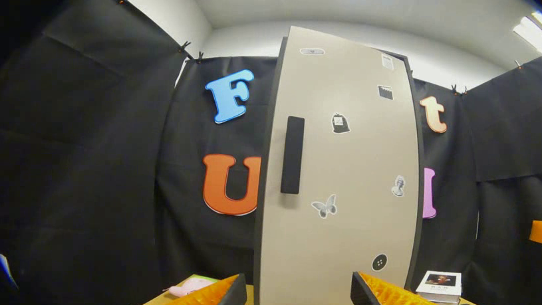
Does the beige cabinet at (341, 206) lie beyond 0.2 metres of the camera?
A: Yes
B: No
A
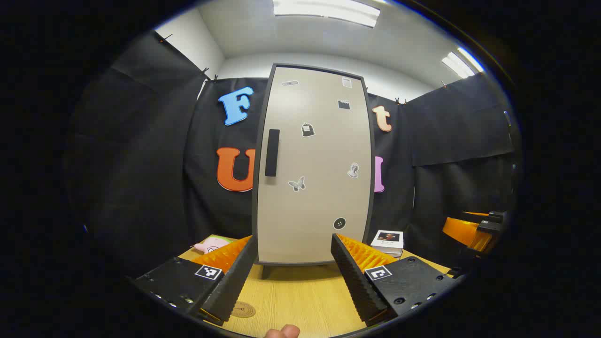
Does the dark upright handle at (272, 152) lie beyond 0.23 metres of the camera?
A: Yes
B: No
A
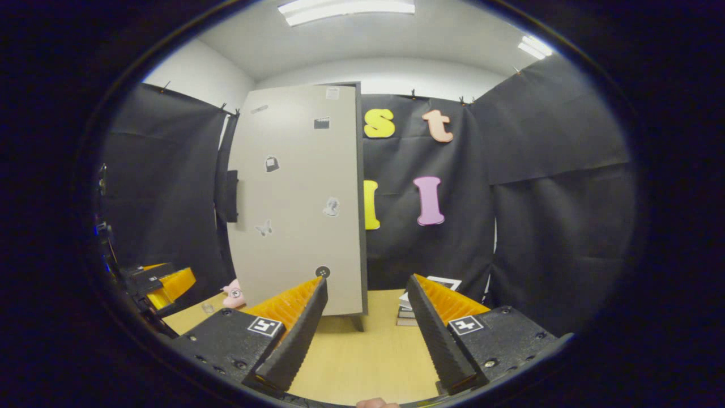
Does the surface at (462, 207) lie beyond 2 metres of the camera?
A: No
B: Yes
A
